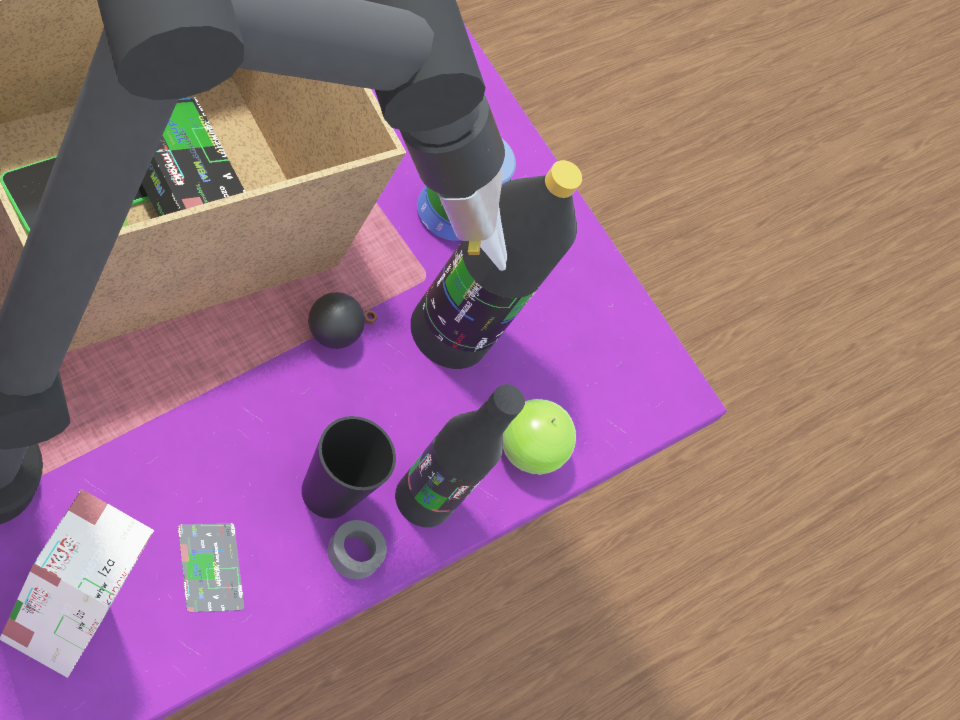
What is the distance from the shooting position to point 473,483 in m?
1.801

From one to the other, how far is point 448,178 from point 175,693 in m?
0.554

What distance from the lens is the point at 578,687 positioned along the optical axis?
2679mm

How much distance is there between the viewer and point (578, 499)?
110.94 inches

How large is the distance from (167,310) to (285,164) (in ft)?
0.756

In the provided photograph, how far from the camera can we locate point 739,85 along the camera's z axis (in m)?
3.315

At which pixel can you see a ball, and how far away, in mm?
[336,320], 1895 mm

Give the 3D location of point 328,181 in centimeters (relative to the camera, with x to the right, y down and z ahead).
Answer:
(-14.0, -16.5, 177.6)

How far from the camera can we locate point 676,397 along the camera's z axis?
2.067 metres

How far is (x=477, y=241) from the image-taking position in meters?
1.561

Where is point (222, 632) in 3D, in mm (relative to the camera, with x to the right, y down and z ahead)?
(-236, 250, 1762)

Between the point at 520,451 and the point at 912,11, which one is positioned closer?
the point at 520,451

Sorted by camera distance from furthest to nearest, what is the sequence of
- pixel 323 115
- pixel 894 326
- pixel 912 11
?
pixel 912 11 → pixel 894 326 → pixel 323 115

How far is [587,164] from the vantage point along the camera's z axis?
3.112 metres

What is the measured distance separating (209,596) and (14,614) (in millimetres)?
205

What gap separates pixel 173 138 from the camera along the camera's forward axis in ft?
6.312

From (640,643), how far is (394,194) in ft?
3.146

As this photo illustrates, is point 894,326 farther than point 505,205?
Yes
